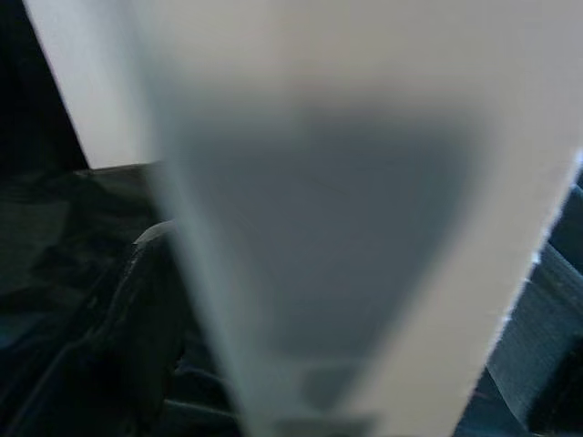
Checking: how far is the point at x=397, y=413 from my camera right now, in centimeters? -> Around 7.5 centimeters
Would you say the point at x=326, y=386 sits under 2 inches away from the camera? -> No
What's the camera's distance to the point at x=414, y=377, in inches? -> Around 2.8 inches
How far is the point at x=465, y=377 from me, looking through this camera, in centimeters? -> Around 7.3 centimeters
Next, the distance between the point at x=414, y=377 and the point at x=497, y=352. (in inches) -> Around 0.7 inches
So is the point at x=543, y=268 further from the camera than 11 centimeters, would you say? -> No
